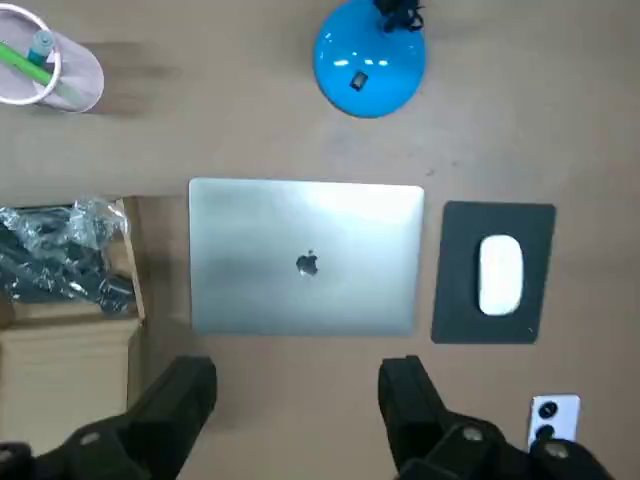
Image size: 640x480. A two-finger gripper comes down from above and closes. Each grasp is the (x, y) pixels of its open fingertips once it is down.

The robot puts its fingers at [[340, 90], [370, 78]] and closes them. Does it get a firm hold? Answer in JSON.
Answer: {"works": true}

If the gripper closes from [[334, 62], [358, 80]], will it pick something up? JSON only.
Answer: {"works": false, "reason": "finger_hits_object"}

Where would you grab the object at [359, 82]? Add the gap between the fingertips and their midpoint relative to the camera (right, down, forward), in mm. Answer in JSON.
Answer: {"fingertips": [[343, 76], [368, 93]], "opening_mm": 36, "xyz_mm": [41, -198, 479]}

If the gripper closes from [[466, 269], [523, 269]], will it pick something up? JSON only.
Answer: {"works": true}

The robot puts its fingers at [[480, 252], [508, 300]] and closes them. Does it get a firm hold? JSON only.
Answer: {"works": false, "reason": "too_narrow"}

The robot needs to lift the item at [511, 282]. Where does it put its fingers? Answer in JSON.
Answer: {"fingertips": [[465, 283], [524, 270]]}

